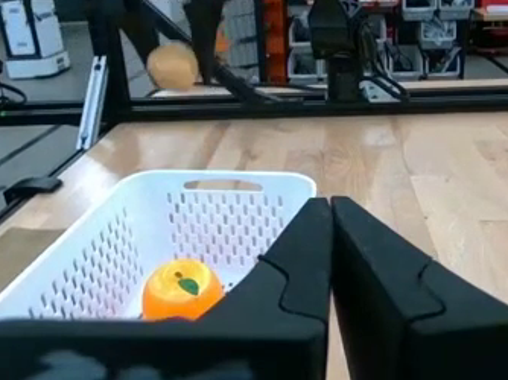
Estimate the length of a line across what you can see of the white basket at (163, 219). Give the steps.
Physical size ~ 19.5 cm
Edges: (8, 286), (315, 189)
Size in pixels = sqrt((315 - 8)**2 + (286 - 189)**2) = 322 px
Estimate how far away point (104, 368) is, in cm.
3.4
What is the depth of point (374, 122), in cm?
69.9
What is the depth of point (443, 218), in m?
0.448
